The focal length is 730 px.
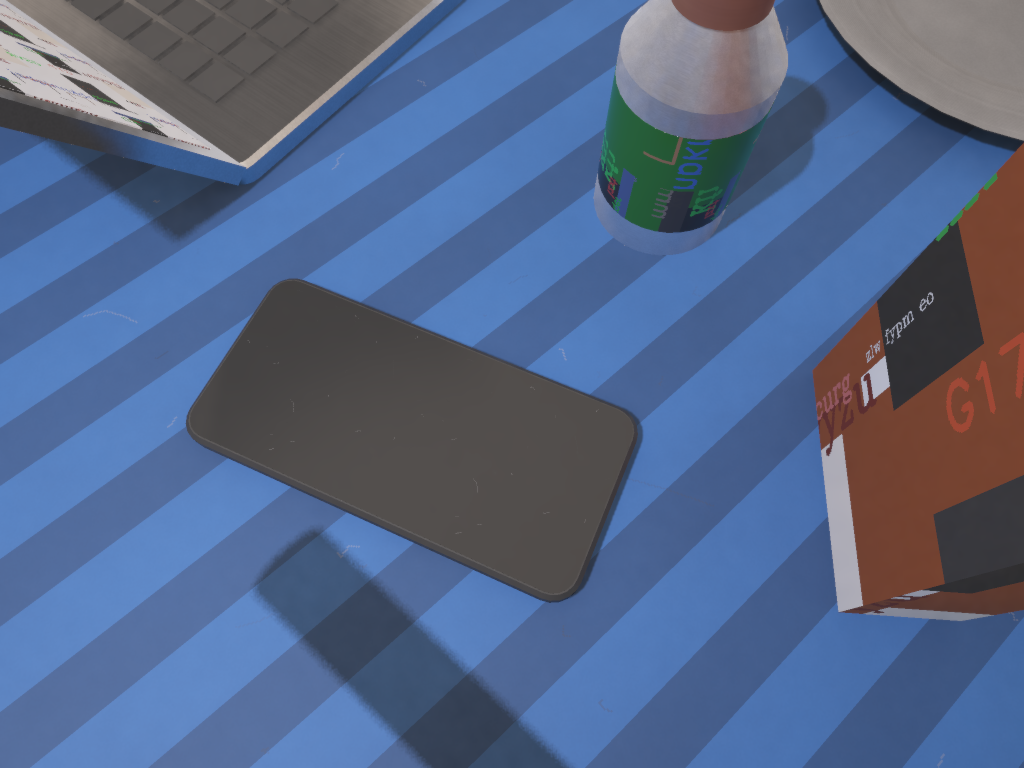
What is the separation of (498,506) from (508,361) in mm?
57

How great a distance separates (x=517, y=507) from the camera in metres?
0.235

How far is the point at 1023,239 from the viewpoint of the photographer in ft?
0.506

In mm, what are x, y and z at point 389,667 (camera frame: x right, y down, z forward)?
(-38, 87, 223)

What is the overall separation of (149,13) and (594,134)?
20.2 cm

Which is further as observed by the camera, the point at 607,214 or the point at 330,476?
the point at 607,214

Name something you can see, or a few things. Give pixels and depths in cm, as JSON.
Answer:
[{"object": "phone", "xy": [419, 436], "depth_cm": 24.4}]

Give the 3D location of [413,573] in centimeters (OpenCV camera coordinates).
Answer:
(-3.2, 6.1, 23.4)

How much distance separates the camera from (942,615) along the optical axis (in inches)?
8.70

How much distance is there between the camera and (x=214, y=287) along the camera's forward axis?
27.6cm

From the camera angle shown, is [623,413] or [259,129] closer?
[623,413]

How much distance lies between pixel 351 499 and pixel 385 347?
0.056 metres

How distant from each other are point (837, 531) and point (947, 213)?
14.8cm

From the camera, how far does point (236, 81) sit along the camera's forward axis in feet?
0.988

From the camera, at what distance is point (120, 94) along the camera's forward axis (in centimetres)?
27.6

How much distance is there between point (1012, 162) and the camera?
0.159 metres

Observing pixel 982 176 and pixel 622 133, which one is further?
pixel 982 176

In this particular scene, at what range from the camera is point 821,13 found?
1.110ft
